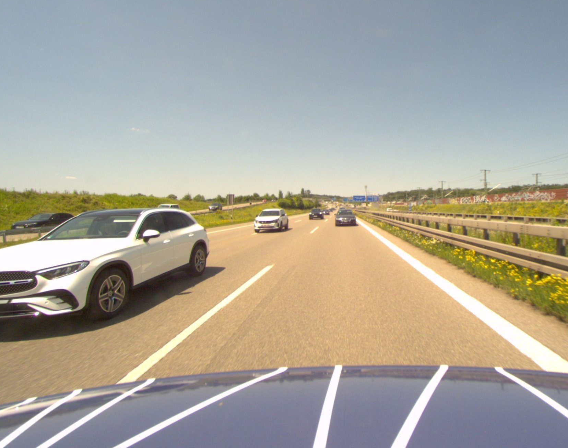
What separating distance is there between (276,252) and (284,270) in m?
3.63

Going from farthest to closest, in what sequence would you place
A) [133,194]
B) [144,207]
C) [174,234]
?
1. [133,194]
2. [144,207]
3. [174,234]

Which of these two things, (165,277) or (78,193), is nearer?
(165,277)

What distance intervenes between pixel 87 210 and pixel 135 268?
44.6 metres

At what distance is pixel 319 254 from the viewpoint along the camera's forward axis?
37.0 ft

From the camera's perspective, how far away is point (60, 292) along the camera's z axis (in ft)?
15.5

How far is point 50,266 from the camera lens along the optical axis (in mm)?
4928

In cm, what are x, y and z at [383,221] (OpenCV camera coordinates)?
(805, -22, 2382)

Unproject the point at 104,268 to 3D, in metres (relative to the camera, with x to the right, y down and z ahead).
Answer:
(-2.49, 0.63, 5.09)

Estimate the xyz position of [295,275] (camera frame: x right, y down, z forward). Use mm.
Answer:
(368, 1280, 7947)

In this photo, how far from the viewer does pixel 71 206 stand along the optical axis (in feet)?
142

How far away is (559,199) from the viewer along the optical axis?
4377cm

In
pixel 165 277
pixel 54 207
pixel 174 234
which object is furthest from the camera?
pixel 54 207

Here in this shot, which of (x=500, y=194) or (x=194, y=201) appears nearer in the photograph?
(x=500, y=194)

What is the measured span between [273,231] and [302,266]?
14.5 m

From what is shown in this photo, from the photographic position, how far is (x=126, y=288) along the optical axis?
18.0 ft

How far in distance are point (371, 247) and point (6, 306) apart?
10439 mm

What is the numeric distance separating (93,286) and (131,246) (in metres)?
1.11

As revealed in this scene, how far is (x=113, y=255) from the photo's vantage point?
17.8 ft

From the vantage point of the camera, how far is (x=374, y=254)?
10494 mm

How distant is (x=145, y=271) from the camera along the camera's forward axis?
19.6 ft

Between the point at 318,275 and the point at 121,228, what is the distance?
165 inches

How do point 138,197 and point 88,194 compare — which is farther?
point 138,197
